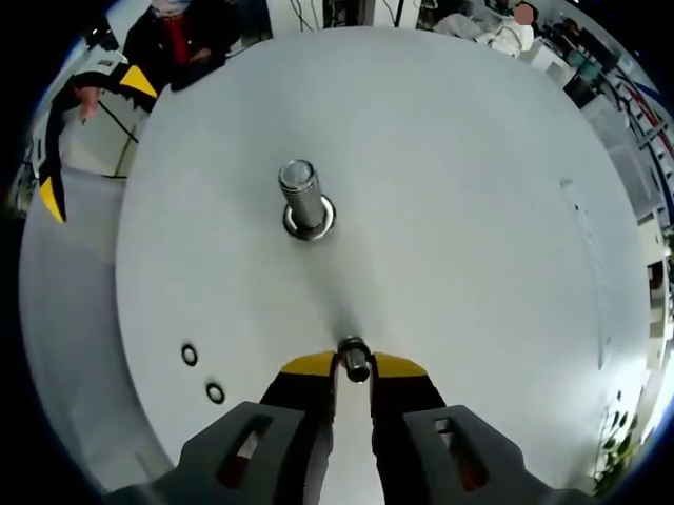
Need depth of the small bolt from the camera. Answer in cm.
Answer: 12.0
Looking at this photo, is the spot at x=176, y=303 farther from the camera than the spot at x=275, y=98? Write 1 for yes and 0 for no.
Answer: 0
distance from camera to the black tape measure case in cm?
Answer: no black tape measure case in view
